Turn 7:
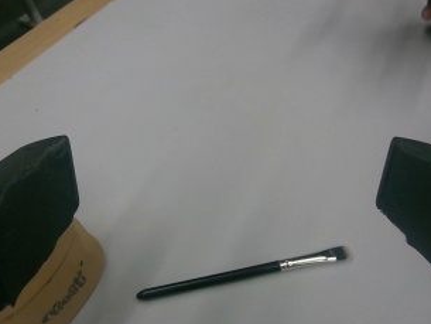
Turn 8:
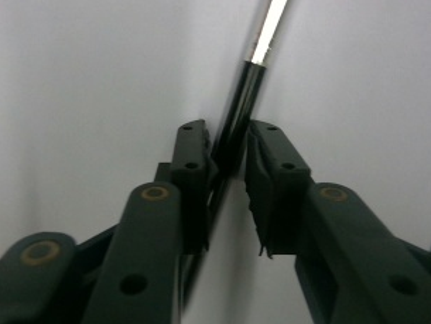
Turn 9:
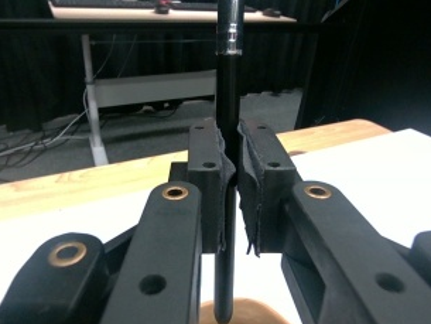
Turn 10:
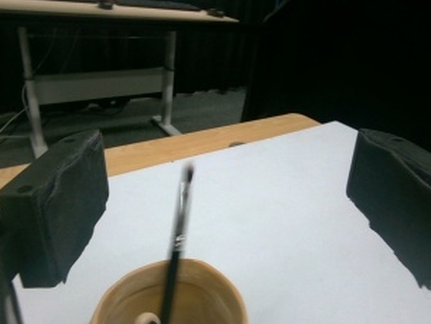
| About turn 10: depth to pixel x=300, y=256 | 12.1 inches. |
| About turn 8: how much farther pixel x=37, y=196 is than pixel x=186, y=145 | 1.0 inches. |
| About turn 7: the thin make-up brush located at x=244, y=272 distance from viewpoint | 8.6 inches. |
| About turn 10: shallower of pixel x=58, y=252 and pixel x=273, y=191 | Pixel x=58, y=252. |
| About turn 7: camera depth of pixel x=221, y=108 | 12.5 inches. |
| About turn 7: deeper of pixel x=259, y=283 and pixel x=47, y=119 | Pixel x=47, y=119. |
